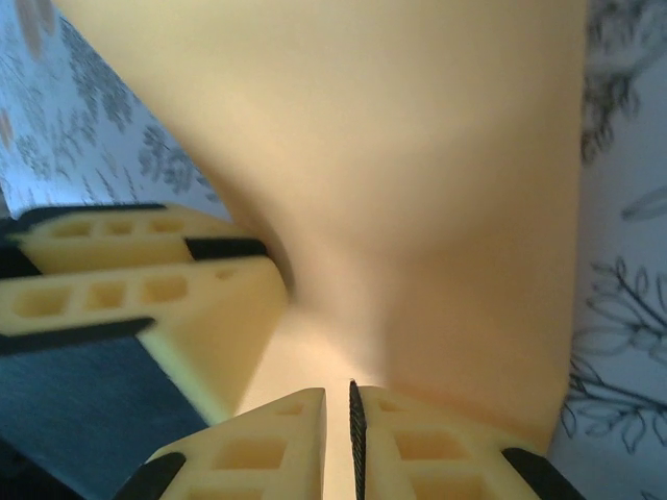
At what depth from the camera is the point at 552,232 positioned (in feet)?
0.206

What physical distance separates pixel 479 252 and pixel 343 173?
0.106ft

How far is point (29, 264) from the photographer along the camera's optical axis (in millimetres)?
101

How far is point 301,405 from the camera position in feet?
0.260

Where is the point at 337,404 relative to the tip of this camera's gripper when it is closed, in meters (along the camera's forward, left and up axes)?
(0.022, 0.001, -0.008)

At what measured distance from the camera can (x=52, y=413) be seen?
0.251 feet

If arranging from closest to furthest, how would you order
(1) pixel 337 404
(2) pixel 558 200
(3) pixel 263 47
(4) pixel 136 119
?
(2) pixel 558 200
(3) pixel 263 47
(1) pixel 337 404
(4) pixel 136 119

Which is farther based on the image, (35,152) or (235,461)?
(35,152)

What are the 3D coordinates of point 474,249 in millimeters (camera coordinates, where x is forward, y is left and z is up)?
(72, -24, 0)

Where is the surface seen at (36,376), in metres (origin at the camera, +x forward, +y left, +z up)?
(0.072, 0.054, -0.023)

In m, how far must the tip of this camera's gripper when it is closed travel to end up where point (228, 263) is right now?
0.044

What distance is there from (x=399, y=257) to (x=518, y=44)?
0.042 meters

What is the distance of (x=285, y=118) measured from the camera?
0.301 ft

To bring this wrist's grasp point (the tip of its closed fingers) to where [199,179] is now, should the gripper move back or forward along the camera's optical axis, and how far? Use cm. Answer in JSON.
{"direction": "forward", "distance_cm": 4.5}

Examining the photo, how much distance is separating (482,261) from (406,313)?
0.86 inches

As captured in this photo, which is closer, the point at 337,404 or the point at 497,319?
the point at 497,319

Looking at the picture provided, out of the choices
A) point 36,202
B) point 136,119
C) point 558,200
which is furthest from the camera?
point 36,202

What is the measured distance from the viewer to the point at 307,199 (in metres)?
0.095

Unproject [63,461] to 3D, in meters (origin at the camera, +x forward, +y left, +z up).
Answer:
(0.081, 0.055, -0.043)

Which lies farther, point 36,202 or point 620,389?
point 36,202

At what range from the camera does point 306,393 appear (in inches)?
3.33

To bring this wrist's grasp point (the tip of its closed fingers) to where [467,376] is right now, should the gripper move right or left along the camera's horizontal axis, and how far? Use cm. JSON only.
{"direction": "right", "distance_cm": 2.5}

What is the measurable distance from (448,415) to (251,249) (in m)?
0.068

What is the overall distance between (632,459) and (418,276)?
0.148 ft

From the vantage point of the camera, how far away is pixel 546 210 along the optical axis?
6.2cm

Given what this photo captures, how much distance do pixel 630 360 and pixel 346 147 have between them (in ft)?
0.200

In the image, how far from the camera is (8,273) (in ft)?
0.332
